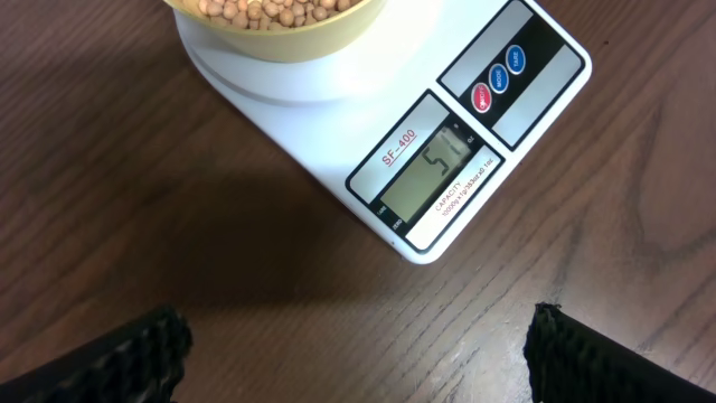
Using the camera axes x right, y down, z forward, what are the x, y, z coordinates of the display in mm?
(42, -23, 187)
